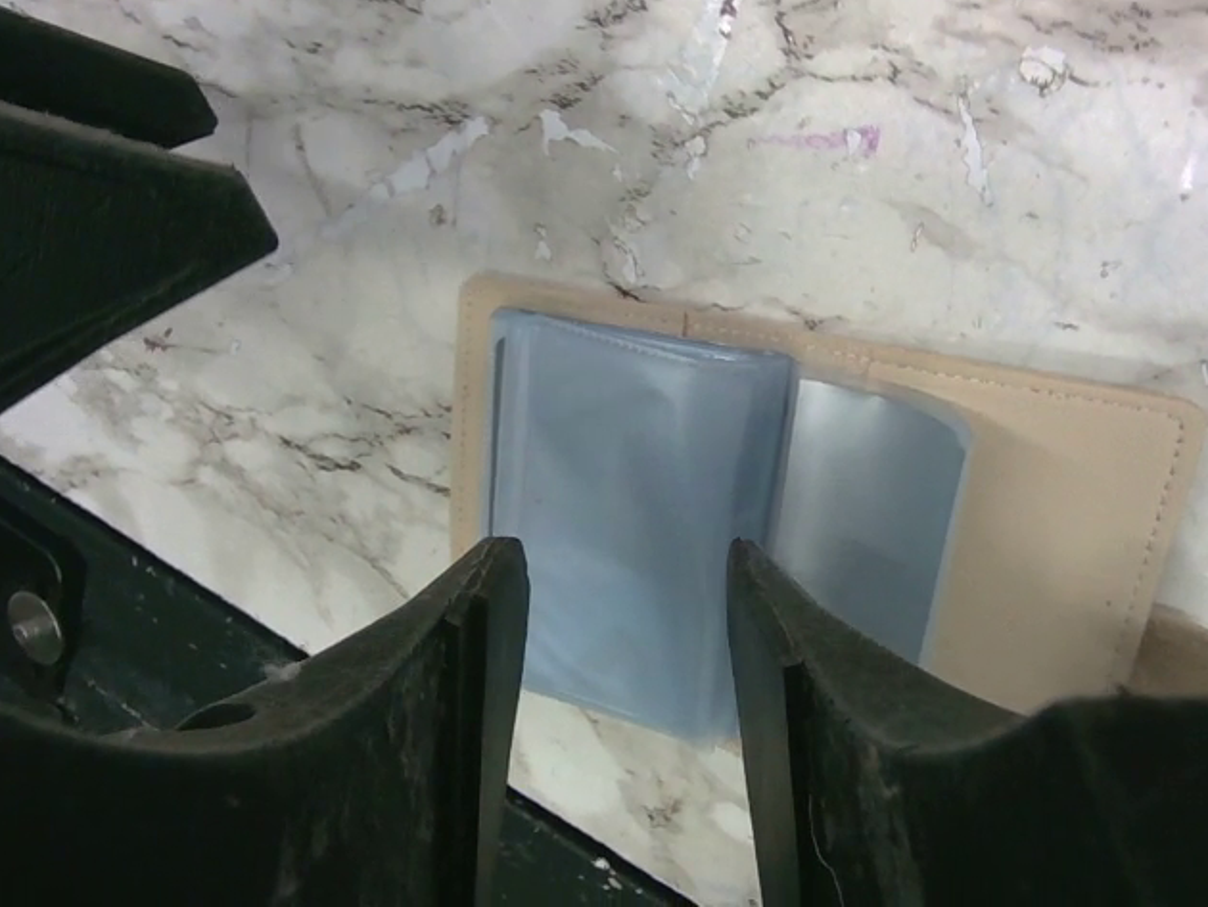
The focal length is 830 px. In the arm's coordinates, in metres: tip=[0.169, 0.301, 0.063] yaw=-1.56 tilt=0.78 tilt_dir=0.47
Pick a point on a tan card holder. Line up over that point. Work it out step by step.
Tan card holder: at (1086, 447)
Where the gripper would land: (694, 510)
Gap right in the image ≈ 0.075 m
Gap up in the image ≈ 0.016 m
Image right, in the arm's axes = (cos(yaw), sin(yaw)) = (cos(-1.56), sin(-1.56)) = (0.011, -1.000)
Image up, in the arm's axes = (-sin(yaw), cos(yaw)) = (1.000, 0.011)
Move = gap right × image right + gap up × image up = 0.075 × (0.011, -1.000) + 0.016 × (1.000, 0.011) = (0.017, -0.075) m
New position = tip + move = (0.169, 0.301) + (0.017, -0.075) = (0.186, 0.226) m
Length of the move = √(0.017² + (-0.075)²) = 0.077 m
Lined up before the move (within 0.02 m)? 0.077 ≥ 0.02, so no
